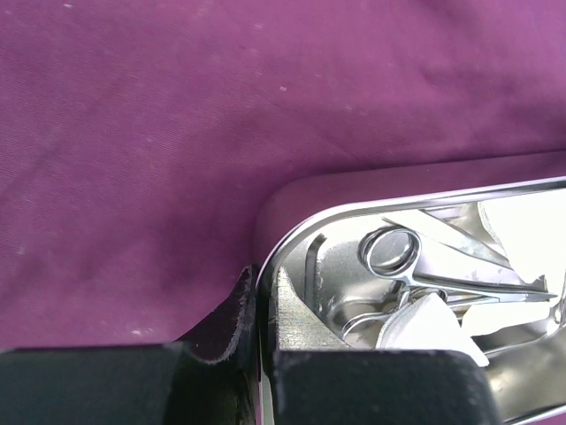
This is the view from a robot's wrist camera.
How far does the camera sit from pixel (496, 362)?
Approximately 8.5 in.

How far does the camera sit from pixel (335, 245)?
Approximately 6.1 in.

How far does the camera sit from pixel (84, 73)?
Approximately 4.6 in.

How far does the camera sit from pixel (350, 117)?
Approximately 5.8 in.

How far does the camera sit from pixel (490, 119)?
Approximately 6.6 in.

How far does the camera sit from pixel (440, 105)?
Approximately 6.2 in.

